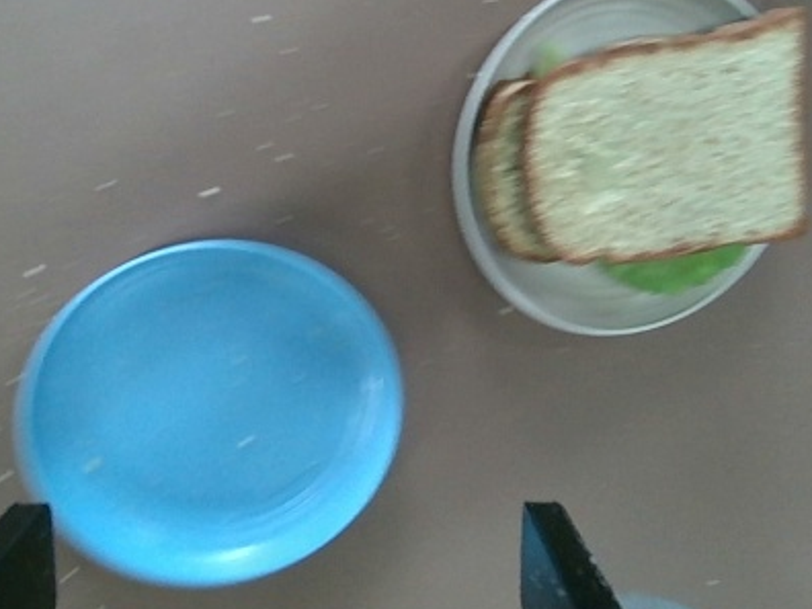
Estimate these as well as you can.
Query: Compute the depth of the sandwich at x=663, y=142 in camera coordinates. Answer in millimeters. Just the number.
Result: 380
Query: Compute the depth of the blue plate at x=208, y=407 in camera coordinates. Answer in millimeters. Just the number.
Result: 433
Query: What's the sideways correction so the jaws line up with the sandwich at x=663, y=142 (millimeters)? Just the number. Use signs: + is right.
Result: 164
Query: Relative to my fingertips, how far to the side is the blue plate at x=208, y=407 (millimeters)? Just the number. Positive means right.
Result: -63
